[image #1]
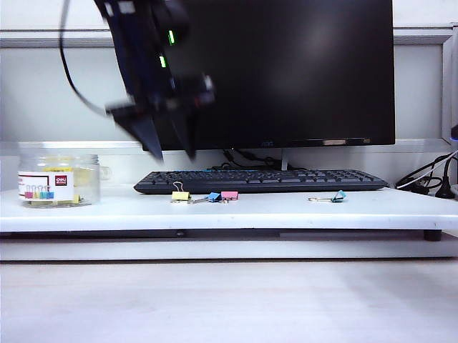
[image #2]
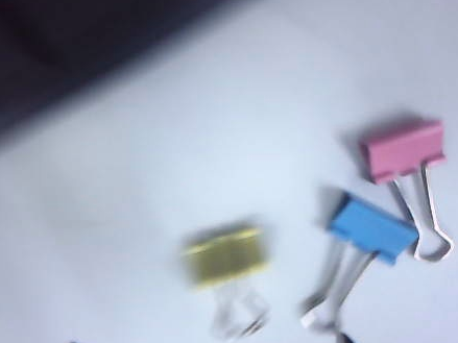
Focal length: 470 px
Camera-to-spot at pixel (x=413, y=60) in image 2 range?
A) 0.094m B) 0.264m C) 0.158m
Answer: C
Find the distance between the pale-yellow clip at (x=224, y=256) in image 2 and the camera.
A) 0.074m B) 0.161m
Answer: B
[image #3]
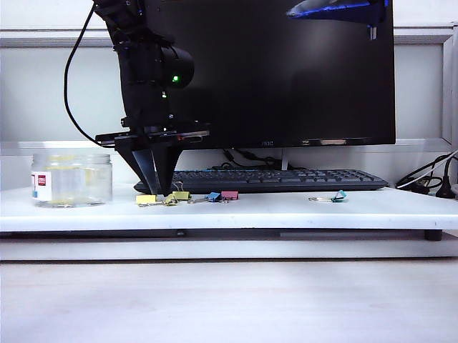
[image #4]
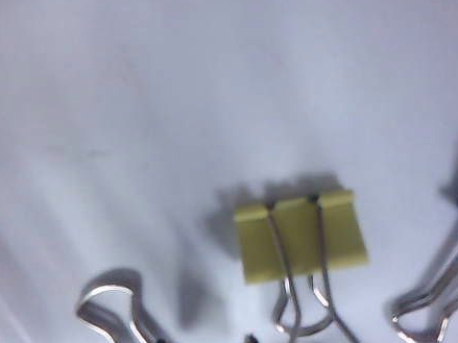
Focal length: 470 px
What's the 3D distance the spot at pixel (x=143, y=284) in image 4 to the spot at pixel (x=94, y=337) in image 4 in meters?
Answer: 0.017m
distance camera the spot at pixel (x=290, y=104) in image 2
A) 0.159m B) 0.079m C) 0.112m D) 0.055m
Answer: A
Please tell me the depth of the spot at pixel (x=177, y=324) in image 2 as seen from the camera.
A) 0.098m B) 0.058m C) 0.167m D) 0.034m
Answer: C
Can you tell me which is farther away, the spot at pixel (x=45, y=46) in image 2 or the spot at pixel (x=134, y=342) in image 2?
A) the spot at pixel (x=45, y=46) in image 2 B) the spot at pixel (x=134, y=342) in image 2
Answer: B
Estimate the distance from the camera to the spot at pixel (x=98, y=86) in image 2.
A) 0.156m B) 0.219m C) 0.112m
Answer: A
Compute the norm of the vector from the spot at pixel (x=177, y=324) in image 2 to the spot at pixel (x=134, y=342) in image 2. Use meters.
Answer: 0.016m
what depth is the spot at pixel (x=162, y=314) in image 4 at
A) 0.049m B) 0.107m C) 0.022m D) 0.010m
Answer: B
